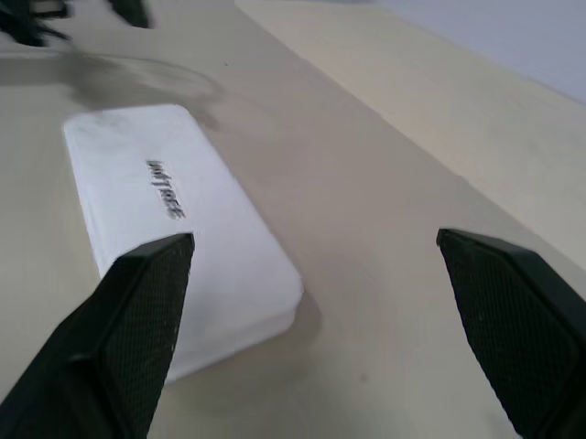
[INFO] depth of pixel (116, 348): 6 centimeters
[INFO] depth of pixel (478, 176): 33 centimeters
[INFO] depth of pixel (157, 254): 8 centimeters
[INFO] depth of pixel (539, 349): 6 centimeters
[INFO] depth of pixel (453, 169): 33 centimeters
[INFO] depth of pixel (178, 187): 20 centimeters
